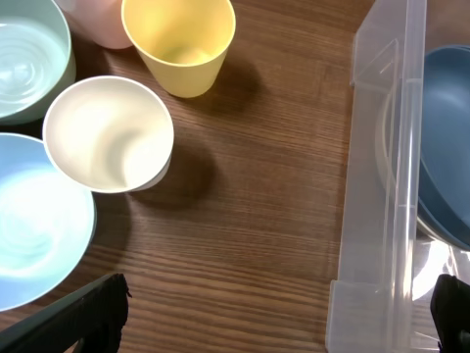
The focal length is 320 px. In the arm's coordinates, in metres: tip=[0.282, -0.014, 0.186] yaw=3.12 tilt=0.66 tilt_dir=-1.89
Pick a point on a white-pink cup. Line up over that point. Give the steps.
White-pink cup: at (92, 15)
Where the gripper would land: (229, 250)
Offset right in the image ≈ -0.112 m
Offset up in the image ≈ 0.173 m
Image right, in the arm's axes = (cos(yaw), sin(yaw)) = (cos(3.12), sin(3.12)) = (-1.000, 0.022)
Image up, in the arm's axes = (-sin(yaw), cos(yaw)) = (-0.022, -1.000)
Move = offset right × image right + offset up × image up = -0.112 × (-1.000, 0.022) + 0.173 × (-0.022, -1.000) = (0.108, -0.175) m
Target = tip + move = (0.282, -0.014) + (0.108, -0.175) = (0.390, -0.189) m
Distance to move = √(0.108² + (-0.175)²) = 0.206 m
Lined up before the move (within 0.02 m)? 0.206 ≥ 0.02, so no
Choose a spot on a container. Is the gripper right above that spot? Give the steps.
Container: at (395, 261)
Where the gripper would land: (229, 250)
Offset right in the image ≈ 0.083 m
Offset up in the image ≈ 0.002 m
Image right, in the arm's axes = (cos(yaw), sin(yaw)) = (cos(3.12), sin(3.12)) = (-1.000, 0.022)
Image up, in the arm's axes = (-sin(yaw), cos(yaw)) = (-0.022, -1.000)
Move = offset right × image right + offset up × image up = 0.083 × (-1.000, 0.022) + 0.002 × (-0.022, -1.000) = (-0.083, 0.000) m
Target = tip + move = (0.282, -0.014) + (-0.083, 0.000) = (0.199, -0.014) m
Distance to move = √((-0.083)² + 0.000²) = 0.083 m
Lined up (within 0.02 m)? 0.083 ≥ 0.02, so no
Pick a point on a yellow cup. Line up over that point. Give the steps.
Yellow cup: at (179, 29)
Where the gripper would land: (229, 250)
Offset right in the image ≈ -0.054 m
Offset up in the image ≈ 0.193 m
Image right, in the arm's axes = (cos(yaw), sin(yaw)) = (cos(3.12), sin(3.12)) = (-1.000, 0.022)
Image up, in the arm's axes = (-sin(yaw), cos(yaw)) = (-0.022, -1.000)
Move = offset right × image right + offset up × image up = -0.054 × (-1.000, 0.022) + 0.193 × (-0.022, -1.000) = (0.050, -0.194) m
Target = tip + move = (0.282, -0.014) + (0.050, -0.194) = (0.332, -0.208) m
Distance to move = √(0.050² + (-0.194)²) = 0.200 m
Lined up before the move (within 0.02 m)? 0.200 ≥ 0.02, so no
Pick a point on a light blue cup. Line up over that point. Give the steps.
Light blue cup: at (31, 212)
Where the gripper would land: (229, 250)
Offset right in the image ≈ -0.160 m
Offset up in the image ≈ 0.031 m
Image right, in the arm's axes = (cos(yaw), sin(yaw)) = (cos(3.12), sin(3.12)) = (-1.000, 0.022)
Image up, in the arm's axes = (-sin(yaw), cos(yaw)) = (-0.022, -1.000)
Move = offset right × image right + offset up × image up = -0.160 × (-1.000, 0.022) + 0.031 × (-0.022, -1.000) = (0.159, -0.035) m
Target = tip + move = (0.282, -0.014) + (0.159, -0.035) = (0.441, -0.049) m
Distance to move = √(0.159² + (-0.035)²) = 0.163 m
Lined up before the move (within 0.02 m)? 0.163 ≥ 0.02, so no
